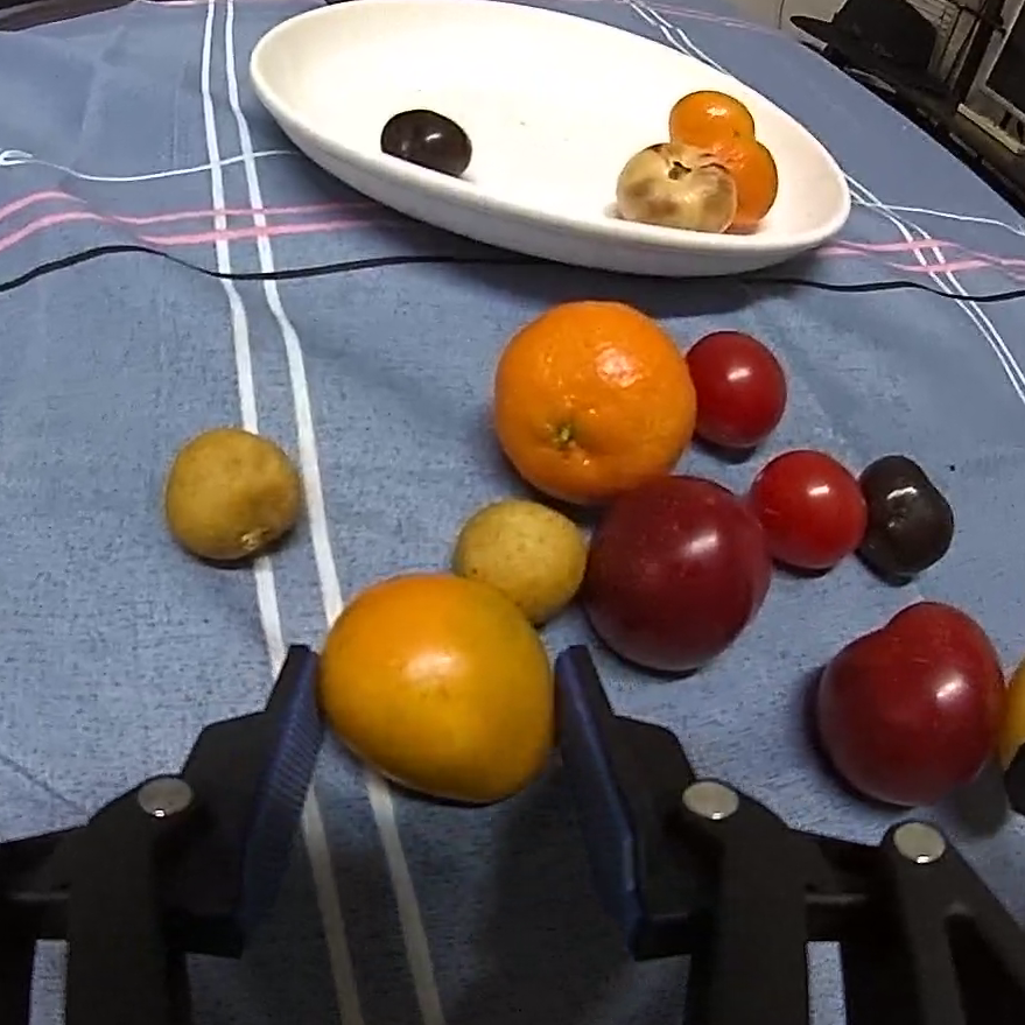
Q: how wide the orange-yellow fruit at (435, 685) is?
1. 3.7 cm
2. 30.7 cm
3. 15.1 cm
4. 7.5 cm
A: 1. 3.7 cm
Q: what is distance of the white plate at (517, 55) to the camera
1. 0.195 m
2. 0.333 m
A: 2. 0.333 m
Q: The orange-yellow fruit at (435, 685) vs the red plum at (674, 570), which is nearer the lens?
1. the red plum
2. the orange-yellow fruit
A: 2. the orange-yellow fruit
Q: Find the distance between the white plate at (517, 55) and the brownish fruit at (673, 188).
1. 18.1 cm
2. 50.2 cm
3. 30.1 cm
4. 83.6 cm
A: 1. 18.1 cm
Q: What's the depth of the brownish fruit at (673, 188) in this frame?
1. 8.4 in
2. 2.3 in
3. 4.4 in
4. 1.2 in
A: 1. 8.4 in
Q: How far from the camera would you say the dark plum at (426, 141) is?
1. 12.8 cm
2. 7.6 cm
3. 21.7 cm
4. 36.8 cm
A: 3. 21.7 cm
